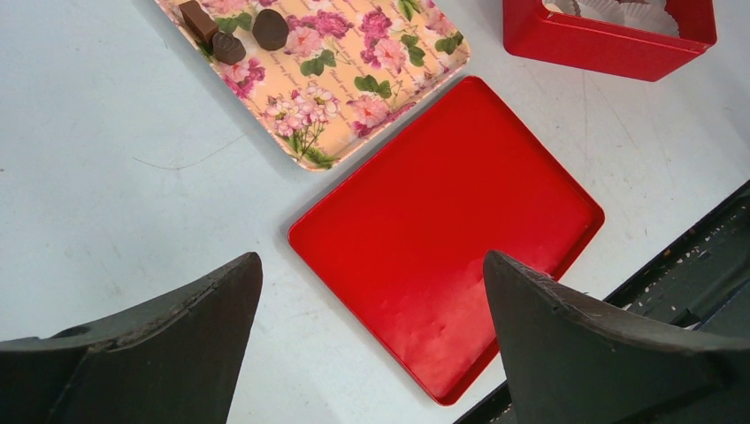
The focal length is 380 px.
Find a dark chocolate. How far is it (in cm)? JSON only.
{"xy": [269, 28], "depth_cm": 33.4}
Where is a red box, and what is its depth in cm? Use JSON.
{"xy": [561, 39], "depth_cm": 37.5}
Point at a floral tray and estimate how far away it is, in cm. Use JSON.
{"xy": [373, 52], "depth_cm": 37.1}
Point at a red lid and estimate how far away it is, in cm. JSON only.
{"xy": [464, 192], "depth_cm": 36.2}
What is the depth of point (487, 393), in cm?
33.1
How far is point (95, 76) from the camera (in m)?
0.32
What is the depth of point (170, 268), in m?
0.30
